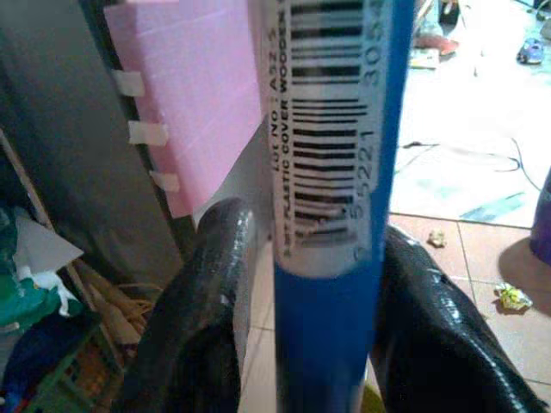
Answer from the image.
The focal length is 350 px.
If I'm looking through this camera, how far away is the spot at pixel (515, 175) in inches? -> ~52.1 in.
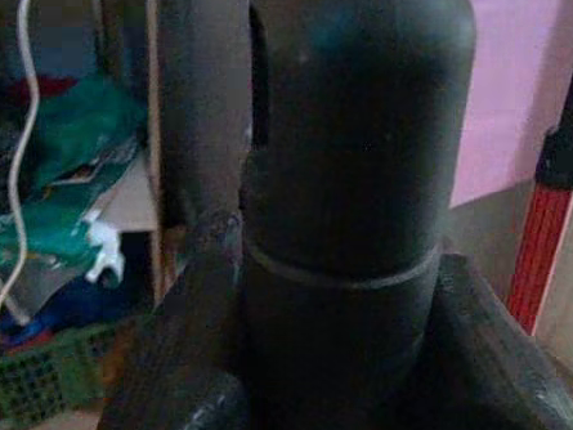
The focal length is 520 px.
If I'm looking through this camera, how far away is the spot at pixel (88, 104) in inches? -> ~33.4 in.
